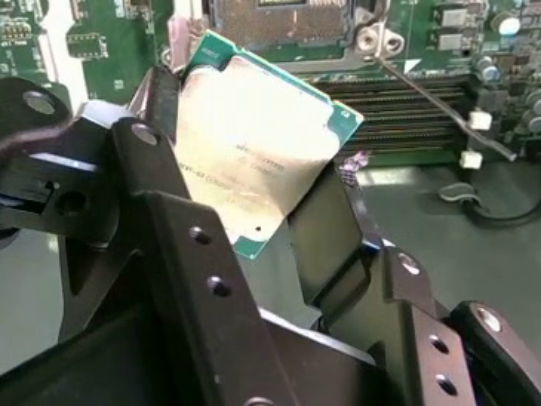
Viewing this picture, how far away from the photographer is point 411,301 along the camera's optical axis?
0.368 feet

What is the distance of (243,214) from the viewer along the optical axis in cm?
15.8

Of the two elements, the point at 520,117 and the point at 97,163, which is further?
the point at 520,117

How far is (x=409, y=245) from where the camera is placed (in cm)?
25.8

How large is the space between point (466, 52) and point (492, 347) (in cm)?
17.7

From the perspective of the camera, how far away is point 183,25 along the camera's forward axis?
23.3 centimetres

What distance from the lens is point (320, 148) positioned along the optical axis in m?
0.150

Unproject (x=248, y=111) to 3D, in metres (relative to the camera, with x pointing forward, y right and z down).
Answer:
(0.142, -0.006, -0.022)

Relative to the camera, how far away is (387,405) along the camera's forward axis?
0.088 meters

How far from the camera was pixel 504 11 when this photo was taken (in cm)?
24.9

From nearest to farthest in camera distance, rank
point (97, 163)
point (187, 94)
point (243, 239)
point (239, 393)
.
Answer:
1. point (239, 393)
2. point (97, 163)
3. point (187, 94)
4. point (243, 239)

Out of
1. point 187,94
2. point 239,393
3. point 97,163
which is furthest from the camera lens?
point 187,94

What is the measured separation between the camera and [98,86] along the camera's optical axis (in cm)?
25.5

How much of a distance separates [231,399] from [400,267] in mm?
67

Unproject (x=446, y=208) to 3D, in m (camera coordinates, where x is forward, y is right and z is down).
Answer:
(0.277, 0.079, 0.002)

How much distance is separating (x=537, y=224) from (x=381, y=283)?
173 millimetres

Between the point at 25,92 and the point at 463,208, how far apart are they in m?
0.221

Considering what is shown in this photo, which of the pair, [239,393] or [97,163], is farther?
[97,163]

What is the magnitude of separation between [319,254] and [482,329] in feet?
0.136

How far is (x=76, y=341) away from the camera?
0.069m

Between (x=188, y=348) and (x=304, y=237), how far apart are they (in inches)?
3.42

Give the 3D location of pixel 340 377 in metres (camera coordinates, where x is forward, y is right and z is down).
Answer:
(0.088, 0.010, 0.025)

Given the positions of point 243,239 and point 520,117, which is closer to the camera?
point 243,239
